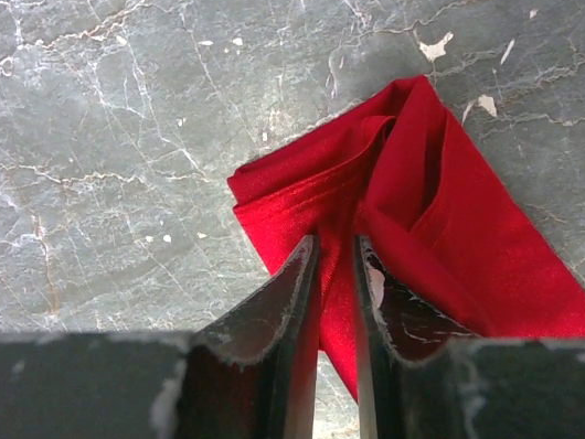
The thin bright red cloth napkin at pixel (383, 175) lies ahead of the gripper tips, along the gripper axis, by 1.5 centimeters.
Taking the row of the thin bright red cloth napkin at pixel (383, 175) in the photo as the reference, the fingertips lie below it.
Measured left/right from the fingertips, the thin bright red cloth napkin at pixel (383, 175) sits 1.5 centimeters right.
